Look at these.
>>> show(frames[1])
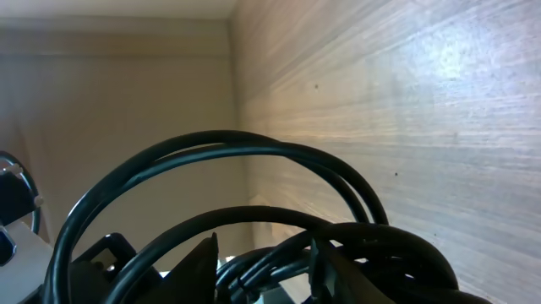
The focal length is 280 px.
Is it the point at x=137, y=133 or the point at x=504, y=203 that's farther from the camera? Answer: It's the point at x=137, y=133.
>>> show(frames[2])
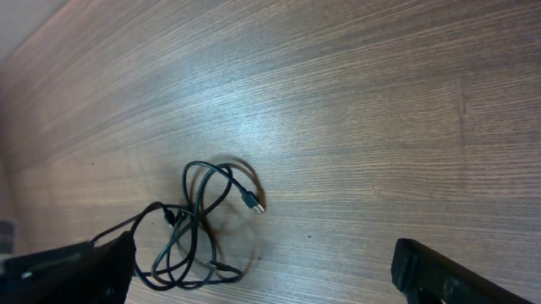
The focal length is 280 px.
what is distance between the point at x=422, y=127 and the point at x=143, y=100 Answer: About 15.2 inches.
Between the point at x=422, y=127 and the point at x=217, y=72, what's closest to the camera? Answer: The point at x=422, y=127 is in front.
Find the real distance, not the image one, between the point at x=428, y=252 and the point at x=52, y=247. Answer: 36.8 inches
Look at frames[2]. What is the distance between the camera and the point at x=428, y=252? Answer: 3.1 inches, roughly.
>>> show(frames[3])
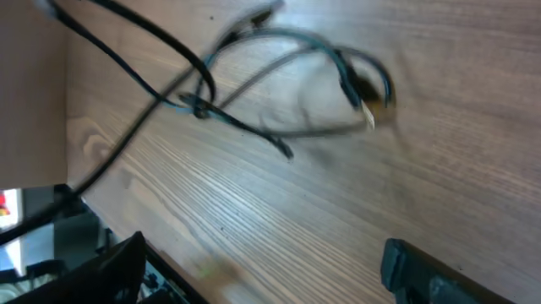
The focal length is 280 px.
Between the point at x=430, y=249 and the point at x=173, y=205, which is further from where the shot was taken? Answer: Probably the point at x=173, y=205.
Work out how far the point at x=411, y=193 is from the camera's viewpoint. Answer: Roughly 10.0 inches.
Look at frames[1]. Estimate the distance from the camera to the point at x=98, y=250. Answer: Roughly 6.0 inches.
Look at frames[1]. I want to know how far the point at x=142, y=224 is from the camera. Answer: About 32.4 inches from the camera.
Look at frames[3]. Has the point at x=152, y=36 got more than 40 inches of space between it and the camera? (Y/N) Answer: N.
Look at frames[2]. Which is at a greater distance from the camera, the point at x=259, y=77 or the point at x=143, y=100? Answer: It's the point at x=143, y=100.
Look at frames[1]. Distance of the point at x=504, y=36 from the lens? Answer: About 7.7 inches from the camera.
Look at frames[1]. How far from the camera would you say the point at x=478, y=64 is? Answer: It's about 8.4 inches away.
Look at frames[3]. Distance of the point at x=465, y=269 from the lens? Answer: 9.3 inches.
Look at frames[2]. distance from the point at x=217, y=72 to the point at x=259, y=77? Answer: Looks like 2.5 inches.
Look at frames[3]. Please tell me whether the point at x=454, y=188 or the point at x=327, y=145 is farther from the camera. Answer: That's the point at x=327, y=145.
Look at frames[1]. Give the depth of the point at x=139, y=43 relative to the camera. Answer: 31.1 inches from the camera.
